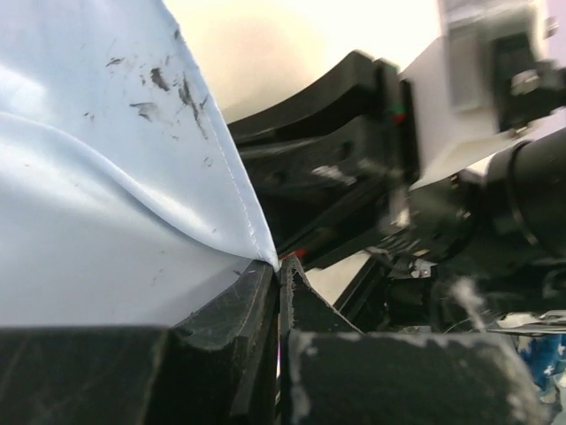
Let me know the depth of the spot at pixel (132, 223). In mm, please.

155

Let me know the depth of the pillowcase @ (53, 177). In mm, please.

144

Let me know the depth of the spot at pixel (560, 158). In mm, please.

151

